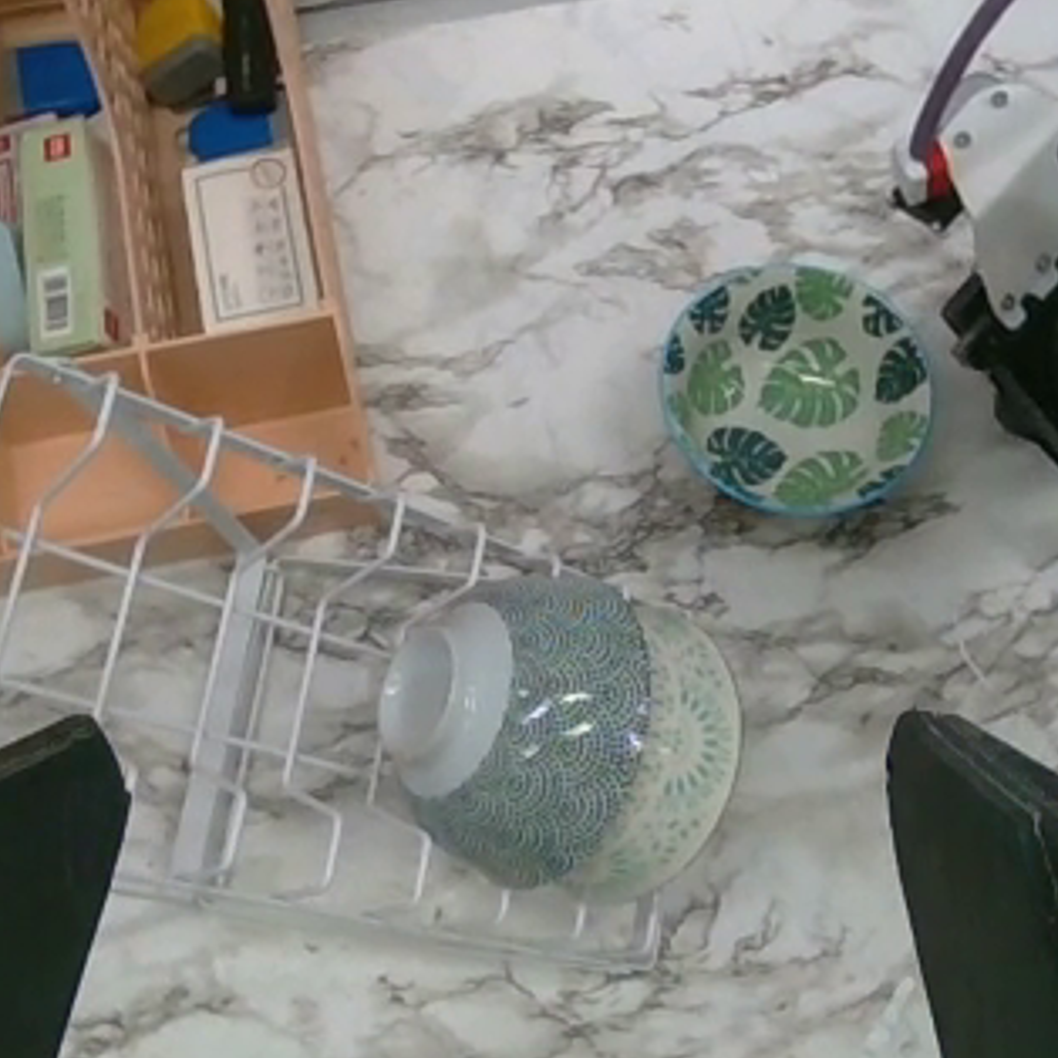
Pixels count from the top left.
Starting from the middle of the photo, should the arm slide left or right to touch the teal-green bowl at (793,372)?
Right.
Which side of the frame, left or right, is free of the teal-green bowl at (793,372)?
Left.
